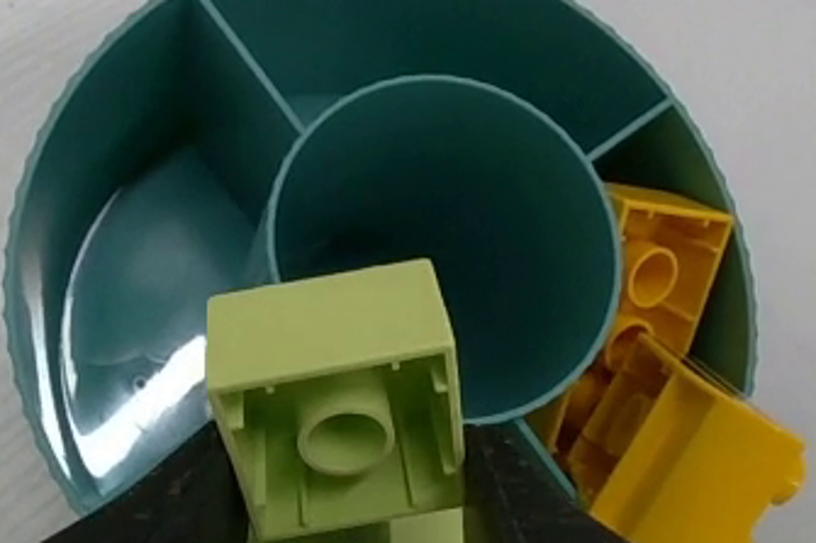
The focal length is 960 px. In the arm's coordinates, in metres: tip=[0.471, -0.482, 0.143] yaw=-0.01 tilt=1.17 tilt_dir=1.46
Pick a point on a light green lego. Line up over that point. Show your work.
Light green lego: pixel (330, 376)
Where the gripper would land: (351, 443)
Error right in the image ≈ -0.007 m
Error up in the image ≈ 0.006 m
Image right, in the arm's axes = (cos(yaw), sin(yaw)) = (cos(-0.01), sin(-0.01)) = (1.000, -0.010)
Image up, in the arm's axes = (-sin(yaw), cos(yaw)) = (0.010, 1.000)
Move = error right * image right + error up * image up = -0.007 * (1.000, -0.010) + 0.006 * (0.010, 1.000) = (-0.007, 0.006) m
Target = tip + move = (0.471, -0.482) + (-0.007, 0.006) = (0.464, -0.476) m
Length of the move = sqrt((-0.007)^2 + 0.006^2) = 0.009 m
Lined up already (within 0.02 m)? 0.009 < 0.02, so yes
